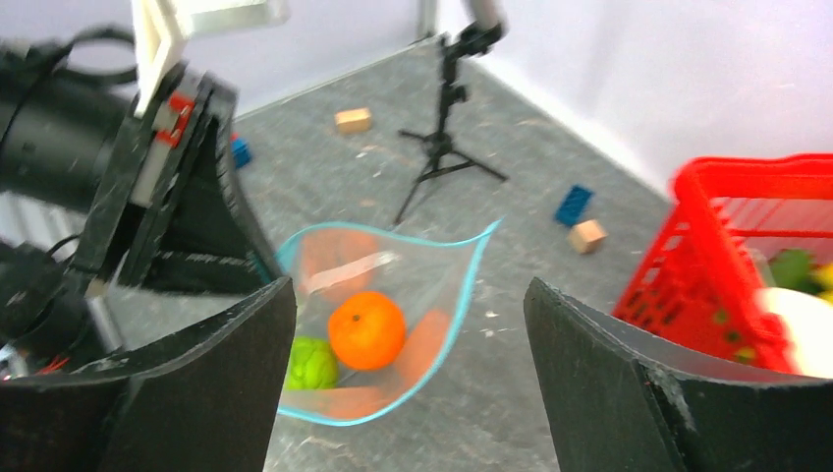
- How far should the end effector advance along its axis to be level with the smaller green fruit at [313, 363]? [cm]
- about 8 cm
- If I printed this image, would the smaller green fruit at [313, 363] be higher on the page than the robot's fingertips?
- no
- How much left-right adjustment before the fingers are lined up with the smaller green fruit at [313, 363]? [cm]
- left by 9 cm
